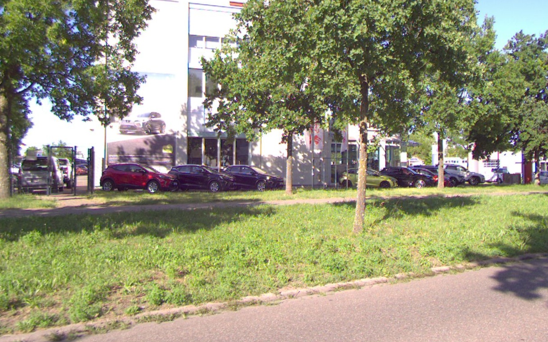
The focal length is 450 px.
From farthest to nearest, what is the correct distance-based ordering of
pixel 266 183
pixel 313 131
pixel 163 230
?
pixel 313 131
pixel 266 183
pixel 163 230

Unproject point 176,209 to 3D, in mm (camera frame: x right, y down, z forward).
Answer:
(-2828, 1046, 12784)

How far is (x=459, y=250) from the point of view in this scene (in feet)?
25.8

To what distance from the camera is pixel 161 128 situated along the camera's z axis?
92.2ft

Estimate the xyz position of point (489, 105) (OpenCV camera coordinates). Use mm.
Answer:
(12158, -3593, 25656)

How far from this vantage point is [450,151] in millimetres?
59134

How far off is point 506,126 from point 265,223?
112 ft

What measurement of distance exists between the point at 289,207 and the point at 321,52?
20.8 ft

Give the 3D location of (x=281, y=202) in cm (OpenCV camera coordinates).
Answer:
(24, 103, 1516)

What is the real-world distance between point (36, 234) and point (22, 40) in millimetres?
6346

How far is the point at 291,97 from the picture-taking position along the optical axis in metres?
20.8

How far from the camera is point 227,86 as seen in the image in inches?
826

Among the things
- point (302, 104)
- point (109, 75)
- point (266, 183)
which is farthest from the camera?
point (266, 183)

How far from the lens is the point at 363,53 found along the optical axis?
27.2 feet

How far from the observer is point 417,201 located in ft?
51.4

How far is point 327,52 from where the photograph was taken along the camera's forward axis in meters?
8.57

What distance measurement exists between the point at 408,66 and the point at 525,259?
14.7 ft

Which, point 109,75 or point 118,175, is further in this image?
point 118,175

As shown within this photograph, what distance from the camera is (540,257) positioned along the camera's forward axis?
7987 mm

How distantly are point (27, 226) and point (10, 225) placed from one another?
382 millimetres

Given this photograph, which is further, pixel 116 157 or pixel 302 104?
pixel 116 157

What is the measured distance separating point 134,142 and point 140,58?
16.7ft
